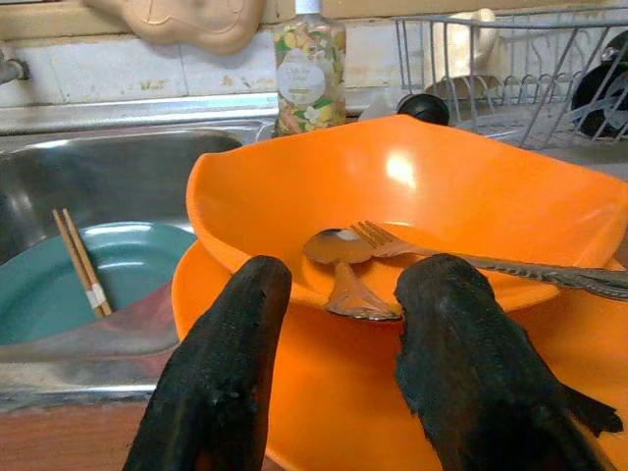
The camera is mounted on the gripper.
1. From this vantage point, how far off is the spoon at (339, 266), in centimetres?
Around 21.1 centimetres
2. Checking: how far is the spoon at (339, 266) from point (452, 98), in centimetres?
Around 33.4 centimetres
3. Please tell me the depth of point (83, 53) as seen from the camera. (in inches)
Around 21.8 inches
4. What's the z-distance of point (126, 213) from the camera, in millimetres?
Around 547 millimetres
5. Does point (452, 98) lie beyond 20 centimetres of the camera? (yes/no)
Yes
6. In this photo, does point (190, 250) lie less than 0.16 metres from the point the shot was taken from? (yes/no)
No
